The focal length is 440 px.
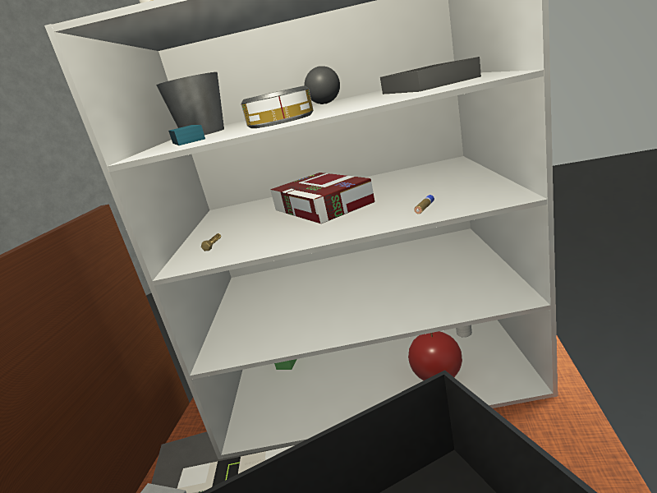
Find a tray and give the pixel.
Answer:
(431, 76)

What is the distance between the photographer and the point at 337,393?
2.243ft

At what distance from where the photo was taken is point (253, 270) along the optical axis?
0.842 meters

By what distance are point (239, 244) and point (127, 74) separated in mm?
264

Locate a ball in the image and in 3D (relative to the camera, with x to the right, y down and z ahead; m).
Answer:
(323,85), at (-0.008, -0.246, 0.663)

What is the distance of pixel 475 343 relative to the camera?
72.6cm

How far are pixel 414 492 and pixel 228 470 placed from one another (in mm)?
229

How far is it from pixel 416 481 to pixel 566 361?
30.5 centimetres

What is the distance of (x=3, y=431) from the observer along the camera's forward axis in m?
0.639

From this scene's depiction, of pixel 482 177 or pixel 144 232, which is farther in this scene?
pixel 482 177

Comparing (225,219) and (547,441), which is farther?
(225,219)

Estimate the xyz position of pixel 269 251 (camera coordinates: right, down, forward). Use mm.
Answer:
(-71, 6, 525)

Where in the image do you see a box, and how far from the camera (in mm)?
[323,196], 576 mm

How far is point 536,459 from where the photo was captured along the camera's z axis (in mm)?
393

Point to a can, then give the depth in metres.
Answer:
[277,108], 0.499 metres

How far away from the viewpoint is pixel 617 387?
168.8cm

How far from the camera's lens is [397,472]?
51.6cm

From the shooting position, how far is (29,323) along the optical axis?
0.706 meters

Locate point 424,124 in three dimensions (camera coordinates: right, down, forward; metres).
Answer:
(0.165, -0.211, 0.753)

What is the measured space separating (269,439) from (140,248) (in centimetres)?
32.7
